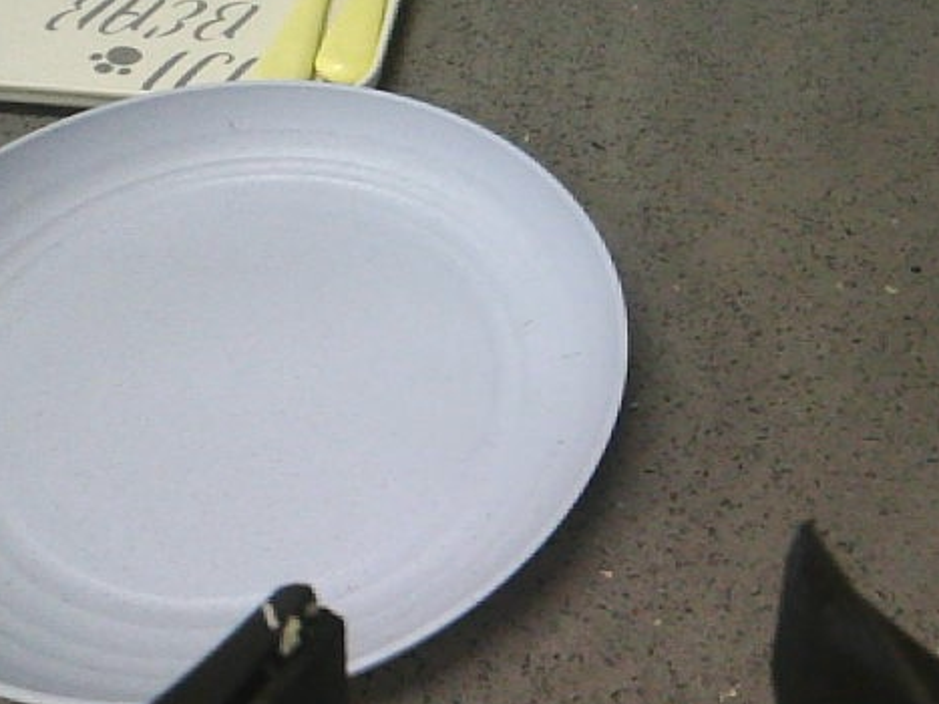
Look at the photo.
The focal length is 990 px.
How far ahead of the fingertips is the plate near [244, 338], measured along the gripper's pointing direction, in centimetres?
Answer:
20.3
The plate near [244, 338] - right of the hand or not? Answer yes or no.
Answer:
no
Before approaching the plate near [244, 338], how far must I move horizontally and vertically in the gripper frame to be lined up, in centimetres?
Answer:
left by 9.8, down by 2.9
